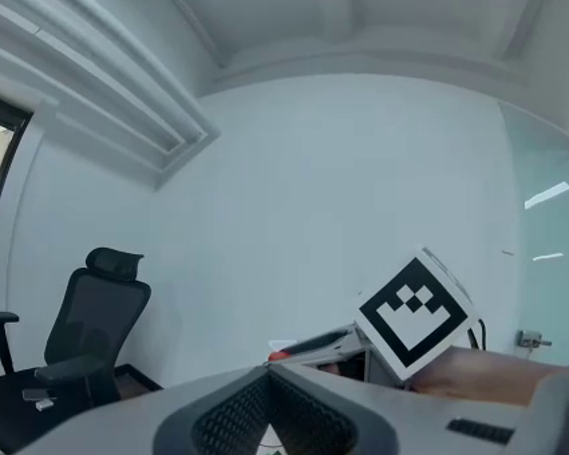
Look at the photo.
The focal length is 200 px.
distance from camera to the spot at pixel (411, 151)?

1.039 meters

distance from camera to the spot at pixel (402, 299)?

0.114 meters

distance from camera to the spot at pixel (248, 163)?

1.296 meters

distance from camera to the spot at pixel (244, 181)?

1.265 meters

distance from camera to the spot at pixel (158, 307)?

1.192 meters

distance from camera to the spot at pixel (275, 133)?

1.311 meters

